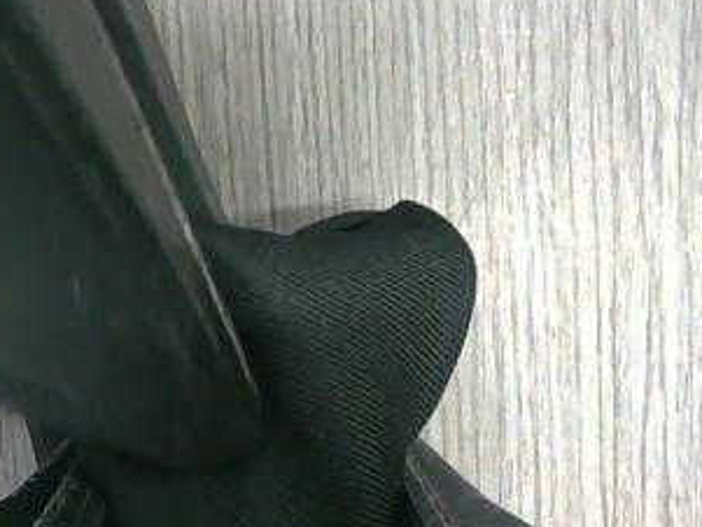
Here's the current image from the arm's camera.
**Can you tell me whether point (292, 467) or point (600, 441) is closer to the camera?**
The closer one is point (292, 467).

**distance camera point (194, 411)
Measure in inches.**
About 4.2in from the camera.

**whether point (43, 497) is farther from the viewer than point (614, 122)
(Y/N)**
N

